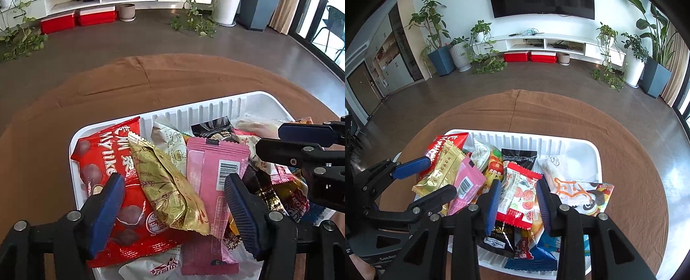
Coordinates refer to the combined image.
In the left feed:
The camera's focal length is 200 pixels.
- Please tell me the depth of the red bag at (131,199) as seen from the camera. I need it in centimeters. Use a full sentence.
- The red bag at (131,199) is at a depth of 11.7 centimeters.
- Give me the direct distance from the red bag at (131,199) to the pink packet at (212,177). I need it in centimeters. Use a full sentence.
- As the crow flies, the red bag at (131,199) to the pink packet at (212,177) is 5.6 centimeters.
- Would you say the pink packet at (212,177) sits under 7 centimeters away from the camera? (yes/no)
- no
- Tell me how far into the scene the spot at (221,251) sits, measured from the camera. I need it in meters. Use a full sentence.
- The camera sees the spot at (221,251) at a depth of 0.123 meters.
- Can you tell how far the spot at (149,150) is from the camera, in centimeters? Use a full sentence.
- Measured from the camera, the spot at (149,150) is 13.4 centimeters away.
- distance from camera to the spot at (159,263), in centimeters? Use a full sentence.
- Along the camera's viewing axis, the spot at (159,263) is 11.4 centimeters out.
